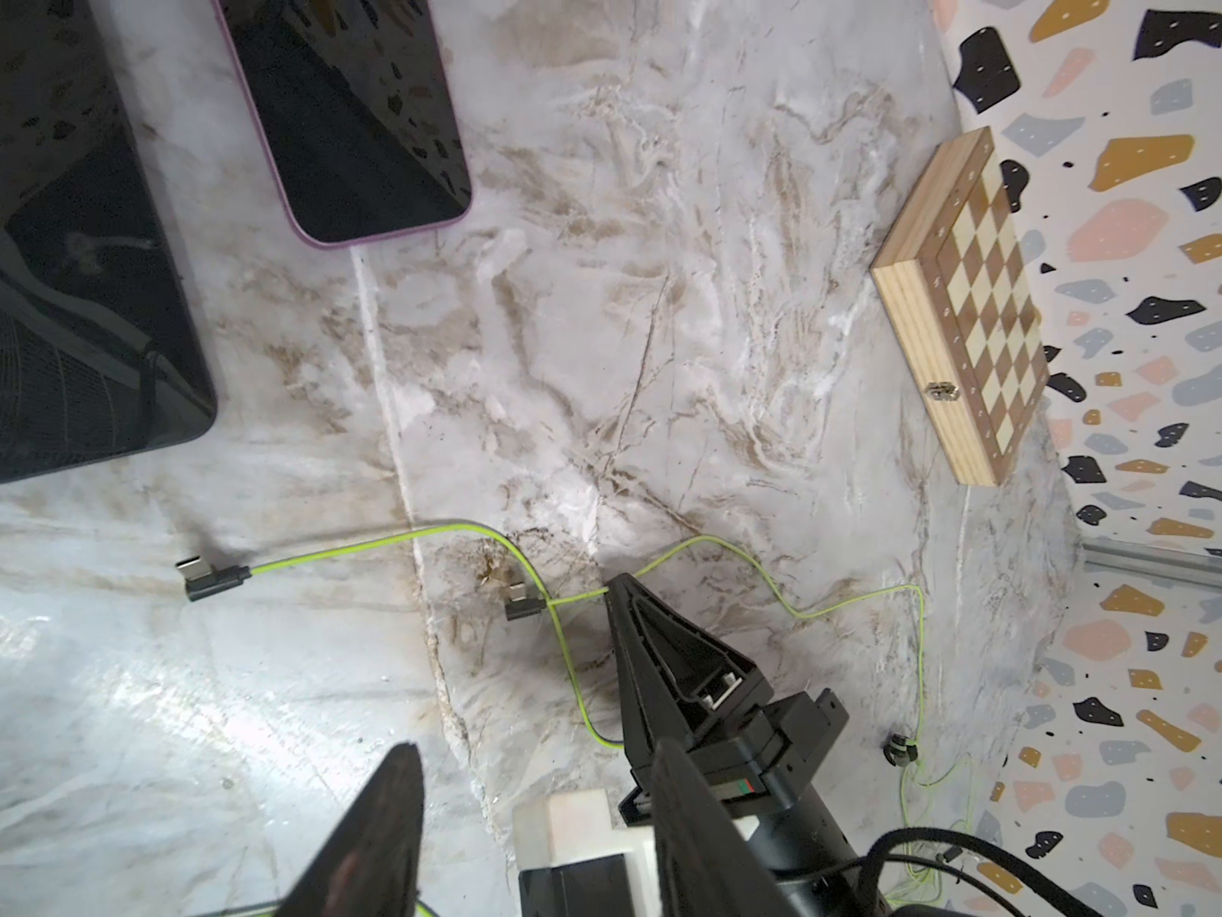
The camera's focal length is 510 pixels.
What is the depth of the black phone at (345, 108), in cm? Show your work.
Actual span ≈ 7.0 cm
Opposite edges: (258, 130), (446, 83)
Apparent span = √((446 - 258)² + (130 - 83)²) = 194 px
Depth = focal length × actual span / apparent span = 510 × 7.0 / 194 = 18.4 cm
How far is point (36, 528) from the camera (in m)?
0.160
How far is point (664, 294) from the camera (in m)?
0.270
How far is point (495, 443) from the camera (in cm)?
23.3
